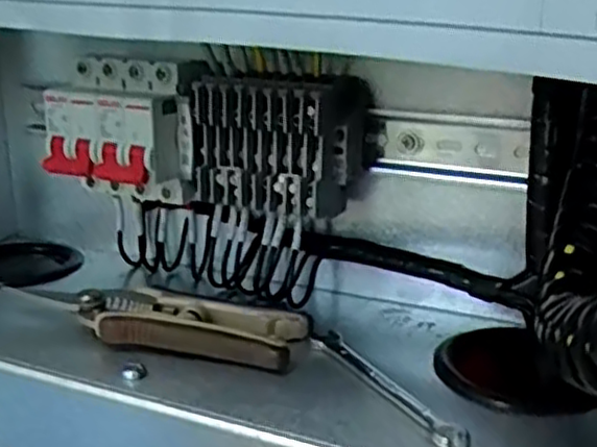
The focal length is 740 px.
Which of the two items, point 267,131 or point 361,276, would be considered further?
point 361,276

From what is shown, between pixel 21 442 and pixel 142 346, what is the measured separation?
0.074 metres

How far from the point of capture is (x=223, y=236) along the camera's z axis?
42.9cm

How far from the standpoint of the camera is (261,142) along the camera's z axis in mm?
384

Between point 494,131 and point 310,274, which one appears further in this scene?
point 310,274

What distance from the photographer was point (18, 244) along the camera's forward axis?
0.504 metres

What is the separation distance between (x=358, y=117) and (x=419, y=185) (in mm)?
51

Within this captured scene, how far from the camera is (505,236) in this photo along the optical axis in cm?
38.4

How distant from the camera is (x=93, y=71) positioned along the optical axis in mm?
425

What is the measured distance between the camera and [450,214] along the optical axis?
1.295 feet

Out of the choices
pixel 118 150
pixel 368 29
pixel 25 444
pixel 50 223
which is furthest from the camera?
pixel 50 223

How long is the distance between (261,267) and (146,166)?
0.085 m

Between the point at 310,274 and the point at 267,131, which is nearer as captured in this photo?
the point at 267,131

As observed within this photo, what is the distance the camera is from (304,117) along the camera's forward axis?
1.193 ft

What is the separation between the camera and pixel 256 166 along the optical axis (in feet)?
1.273

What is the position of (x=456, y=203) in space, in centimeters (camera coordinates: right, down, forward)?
(8.5, -1.1, 39.2)

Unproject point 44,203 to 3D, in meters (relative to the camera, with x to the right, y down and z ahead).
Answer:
(-0.180, -0.014, 0.530)

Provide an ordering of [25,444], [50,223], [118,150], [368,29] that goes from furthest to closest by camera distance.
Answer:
[50,223]
[118,150]
[25,444]
[368,29]

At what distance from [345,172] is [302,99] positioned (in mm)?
47

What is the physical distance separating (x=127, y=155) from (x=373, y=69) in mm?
138

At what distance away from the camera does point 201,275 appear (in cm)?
45.3

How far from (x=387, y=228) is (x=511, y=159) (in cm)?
8.0

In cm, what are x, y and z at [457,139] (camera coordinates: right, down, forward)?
(8.3, -4.4, 38.3)
